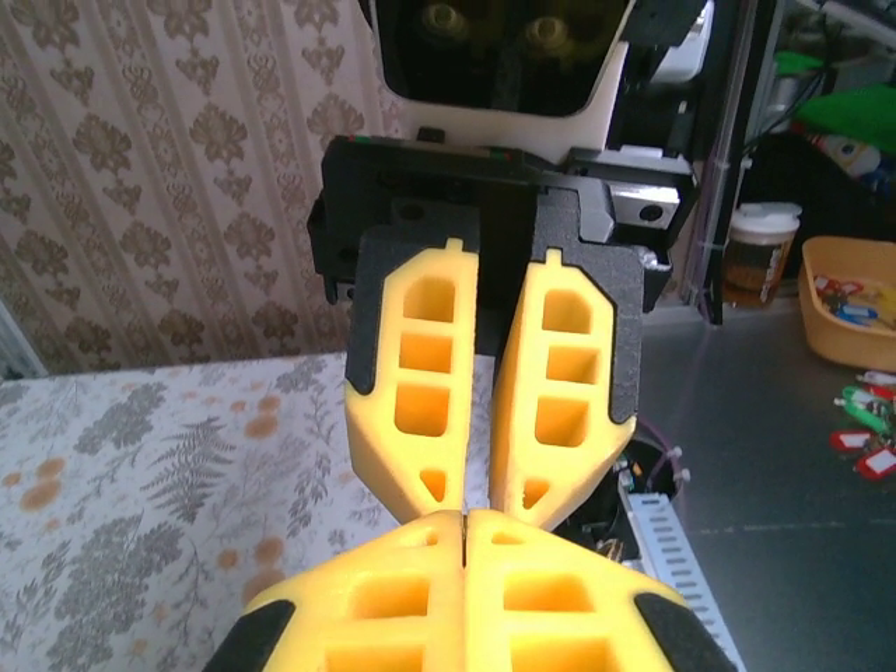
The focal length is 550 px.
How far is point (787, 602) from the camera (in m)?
0.448
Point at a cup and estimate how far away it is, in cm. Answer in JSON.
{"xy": [763, 227], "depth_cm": 72.1}
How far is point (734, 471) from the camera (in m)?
0.558
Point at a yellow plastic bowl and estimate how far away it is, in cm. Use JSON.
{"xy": [842, 259], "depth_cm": 80.3}
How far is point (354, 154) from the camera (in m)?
0.129
